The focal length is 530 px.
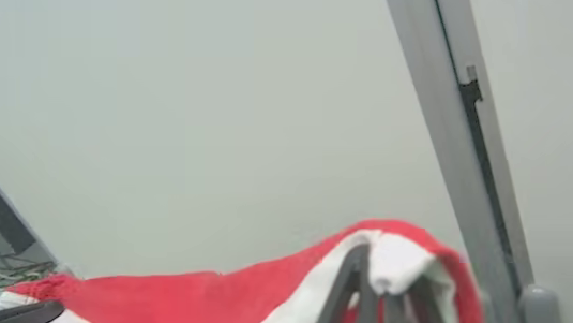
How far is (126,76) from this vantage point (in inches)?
29.26

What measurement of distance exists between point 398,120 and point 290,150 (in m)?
0.158

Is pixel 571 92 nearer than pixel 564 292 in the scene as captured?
Yes

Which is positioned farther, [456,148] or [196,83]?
[196,83]

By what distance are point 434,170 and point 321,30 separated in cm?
17.4

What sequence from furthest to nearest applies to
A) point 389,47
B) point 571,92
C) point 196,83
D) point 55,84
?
point 55,84 → point 196,83 → point 389,47 → point 571,92

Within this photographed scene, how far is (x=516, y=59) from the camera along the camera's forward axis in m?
0.426

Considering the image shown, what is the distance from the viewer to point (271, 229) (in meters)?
0.742

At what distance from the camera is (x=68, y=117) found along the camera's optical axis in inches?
35.23

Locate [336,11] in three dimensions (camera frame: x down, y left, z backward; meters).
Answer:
(-0.136, -0.048, -0.497)

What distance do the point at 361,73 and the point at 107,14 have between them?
1.130 ft

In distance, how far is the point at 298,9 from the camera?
0.521 meters

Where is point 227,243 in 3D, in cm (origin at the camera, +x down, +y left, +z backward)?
(12.7, 8.9, -83.0)

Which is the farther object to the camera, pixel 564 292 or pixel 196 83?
pixel 196 83

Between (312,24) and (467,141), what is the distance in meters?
0.185

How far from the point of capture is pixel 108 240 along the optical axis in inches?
42.10

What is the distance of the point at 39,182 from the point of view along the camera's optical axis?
1095 mm

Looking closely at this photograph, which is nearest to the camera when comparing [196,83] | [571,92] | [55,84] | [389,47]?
[571,92]

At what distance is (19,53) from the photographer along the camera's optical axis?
86.7cm

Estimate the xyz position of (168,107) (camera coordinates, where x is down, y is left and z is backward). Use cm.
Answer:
(-6.6, 14.7, -72.7)

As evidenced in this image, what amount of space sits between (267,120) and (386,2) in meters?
0.216

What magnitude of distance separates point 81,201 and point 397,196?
2.229 ft

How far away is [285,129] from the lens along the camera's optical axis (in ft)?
2.028
